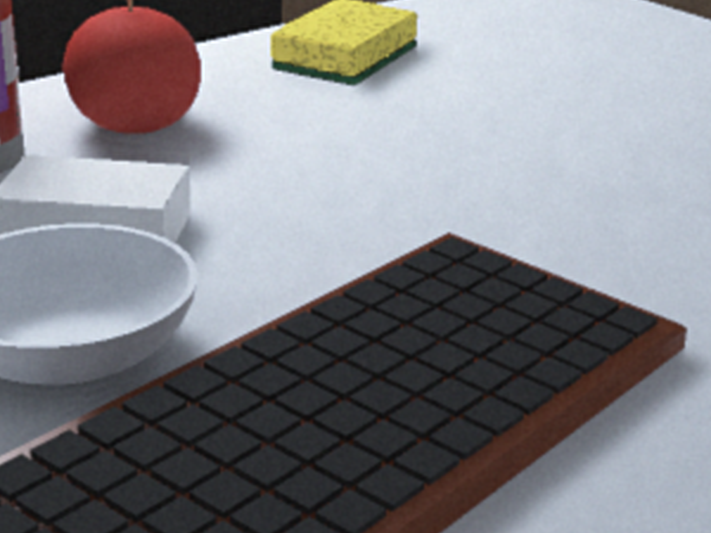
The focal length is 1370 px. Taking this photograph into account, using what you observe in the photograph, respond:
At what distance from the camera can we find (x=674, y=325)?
0.564m

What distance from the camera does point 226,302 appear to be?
60.8 centimetres

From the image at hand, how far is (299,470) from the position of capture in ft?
1.556

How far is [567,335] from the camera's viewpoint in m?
0.554

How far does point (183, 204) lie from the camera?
0.668 m
